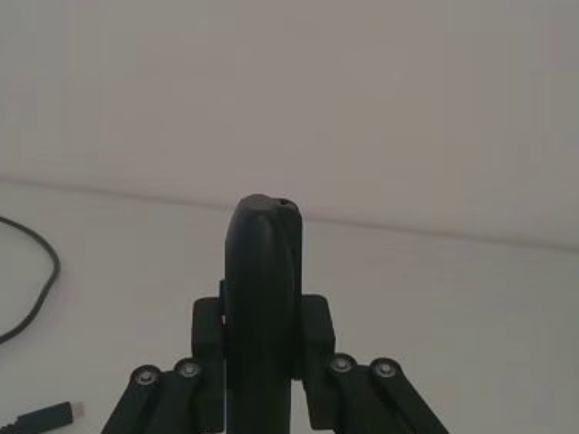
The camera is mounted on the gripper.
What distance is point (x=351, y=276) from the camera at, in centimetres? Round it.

45 centimetres.

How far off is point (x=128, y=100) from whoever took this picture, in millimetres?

582 millimetres.

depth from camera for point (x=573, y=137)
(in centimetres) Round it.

53 centimetres.

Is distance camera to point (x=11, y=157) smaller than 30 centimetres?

No.

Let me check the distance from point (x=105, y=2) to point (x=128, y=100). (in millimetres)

95 millimetres.

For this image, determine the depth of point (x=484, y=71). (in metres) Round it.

0.51 metres.

